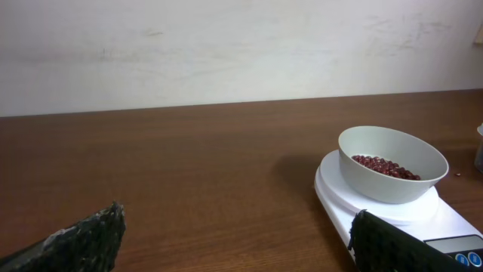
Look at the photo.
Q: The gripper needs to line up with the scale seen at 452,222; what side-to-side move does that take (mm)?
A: Just about 248 millimetres to the right.
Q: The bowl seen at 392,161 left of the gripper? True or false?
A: false
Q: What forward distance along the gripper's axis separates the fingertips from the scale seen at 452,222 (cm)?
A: 14.1 centimetres in the pointing direction.
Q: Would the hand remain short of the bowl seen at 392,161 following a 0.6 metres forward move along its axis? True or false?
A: false
